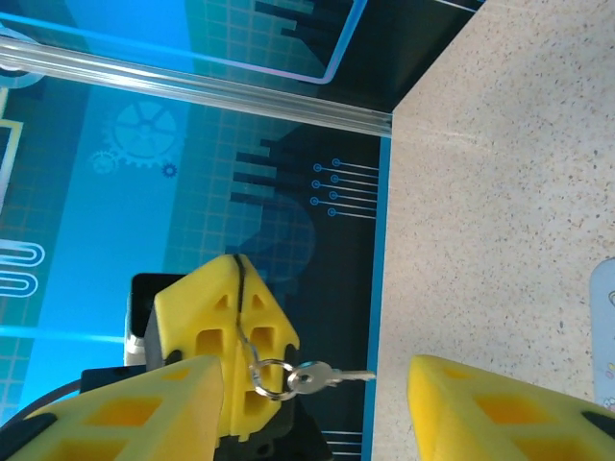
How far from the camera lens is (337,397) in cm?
72.4

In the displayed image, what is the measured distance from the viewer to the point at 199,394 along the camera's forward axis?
3.08 inches

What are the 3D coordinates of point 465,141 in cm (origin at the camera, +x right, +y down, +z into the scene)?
(20.3, -12.0, 48.5)

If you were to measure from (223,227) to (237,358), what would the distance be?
62.6 centimetres

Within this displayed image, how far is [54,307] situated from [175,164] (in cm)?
33.5

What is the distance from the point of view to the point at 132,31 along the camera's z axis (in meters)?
0.643

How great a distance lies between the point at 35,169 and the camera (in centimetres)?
68.7

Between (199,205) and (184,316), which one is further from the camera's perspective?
(199,205)

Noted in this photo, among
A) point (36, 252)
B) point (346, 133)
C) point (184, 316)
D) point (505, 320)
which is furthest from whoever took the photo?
point (346, 133)

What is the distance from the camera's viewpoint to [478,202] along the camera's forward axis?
0.442 m

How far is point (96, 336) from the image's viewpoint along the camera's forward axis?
660mm

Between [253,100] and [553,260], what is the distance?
2.076ft

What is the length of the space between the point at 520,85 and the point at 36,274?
788 millimetres

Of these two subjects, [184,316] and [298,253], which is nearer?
[184,316]

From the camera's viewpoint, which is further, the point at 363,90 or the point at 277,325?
the point at 363,90

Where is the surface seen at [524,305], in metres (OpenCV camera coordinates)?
(0.202, 0.067, 0.350)

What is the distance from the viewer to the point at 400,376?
0.575m

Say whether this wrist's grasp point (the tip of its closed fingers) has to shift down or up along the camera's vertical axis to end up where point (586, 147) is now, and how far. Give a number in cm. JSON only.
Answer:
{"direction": "up", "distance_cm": 10.6}

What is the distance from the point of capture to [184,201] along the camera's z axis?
2.401ft

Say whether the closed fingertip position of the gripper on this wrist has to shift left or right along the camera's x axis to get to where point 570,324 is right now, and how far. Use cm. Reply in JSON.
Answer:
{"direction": "right", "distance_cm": 20.8}

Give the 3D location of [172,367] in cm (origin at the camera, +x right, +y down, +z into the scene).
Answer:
(-3.0, 3.0, 8.4)

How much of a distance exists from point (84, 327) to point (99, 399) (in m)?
0.702

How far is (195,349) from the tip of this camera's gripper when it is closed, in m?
0.052

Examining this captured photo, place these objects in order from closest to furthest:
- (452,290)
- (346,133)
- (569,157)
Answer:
(569,157) < (452,290) < (346,133)

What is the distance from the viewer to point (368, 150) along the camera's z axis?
0.828m

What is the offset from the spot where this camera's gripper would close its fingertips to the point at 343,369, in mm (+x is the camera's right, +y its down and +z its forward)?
(67, 230, 644)

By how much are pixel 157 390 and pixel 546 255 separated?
35.5 centimetres
